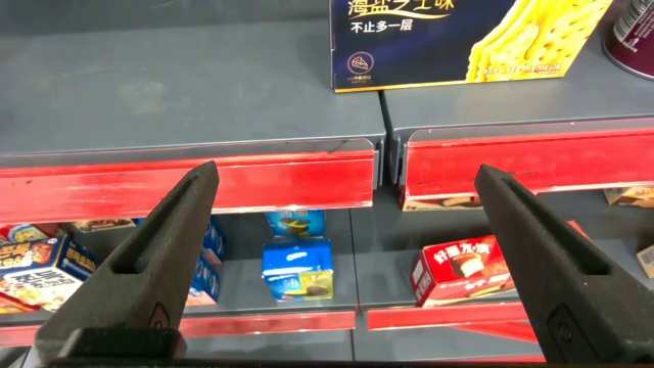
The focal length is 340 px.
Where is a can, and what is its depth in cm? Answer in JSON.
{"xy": [629, 39], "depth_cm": 22.1}
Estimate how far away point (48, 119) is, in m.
0.23
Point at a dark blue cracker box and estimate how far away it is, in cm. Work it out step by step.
Location: (296, 265)
Edges: (262, 274), (332, 268)
Apparent size = sqrt((332 - 262)^2 + (274 - 268)^2) = 70 px
True size ≈ 9.5 cm
Distance from the camera = focal length * true size / apparent size = 340 * 9.5 / 70 = 46.1 cm
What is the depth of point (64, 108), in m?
0.23
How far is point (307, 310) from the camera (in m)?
0.54
